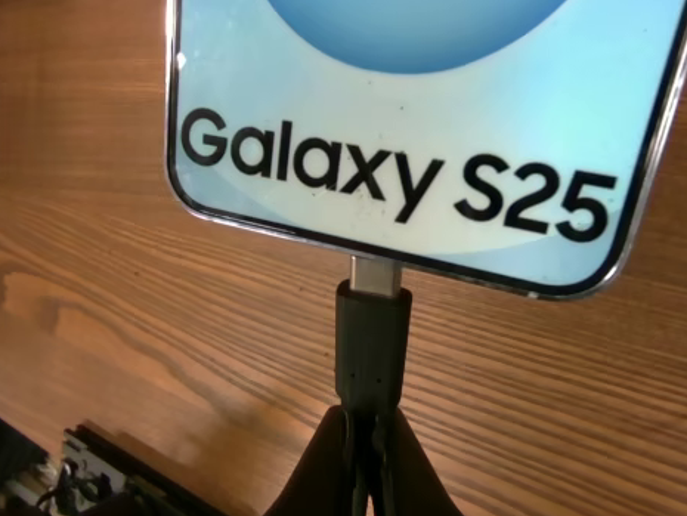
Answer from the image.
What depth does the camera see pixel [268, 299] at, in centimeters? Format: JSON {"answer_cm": 39.0}
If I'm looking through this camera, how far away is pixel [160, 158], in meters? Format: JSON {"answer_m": 0.458}
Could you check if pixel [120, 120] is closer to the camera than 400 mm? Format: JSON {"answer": false}
